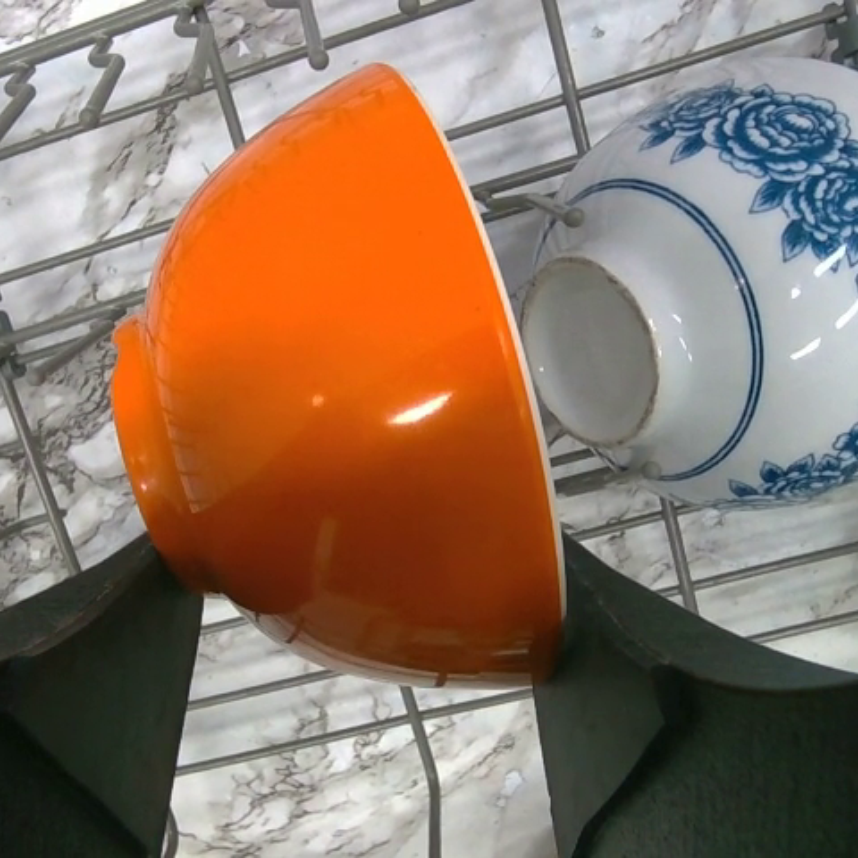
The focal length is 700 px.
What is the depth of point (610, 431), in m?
0.167
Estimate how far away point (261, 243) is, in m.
0.094
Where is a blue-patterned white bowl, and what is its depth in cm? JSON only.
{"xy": [765, 286], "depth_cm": 13.9}
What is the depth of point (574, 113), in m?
0.228
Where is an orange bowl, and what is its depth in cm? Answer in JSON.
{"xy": [335, 376], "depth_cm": 8.9}
